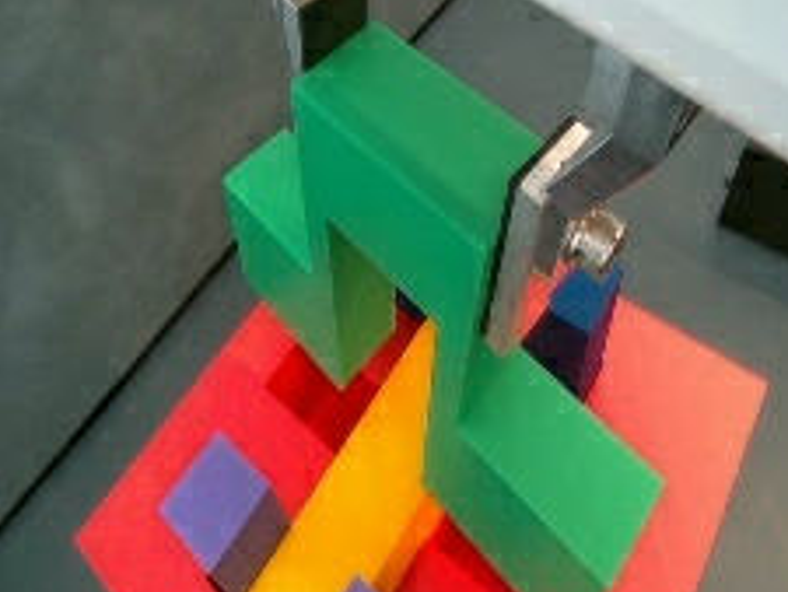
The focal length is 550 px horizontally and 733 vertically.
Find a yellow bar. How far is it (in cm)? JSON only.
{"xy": [372, 513], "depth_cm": 21.2}
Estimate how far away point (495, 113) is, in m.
0.139
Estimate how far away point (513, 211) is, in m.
0.112
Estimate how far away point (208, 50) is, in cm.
39.5
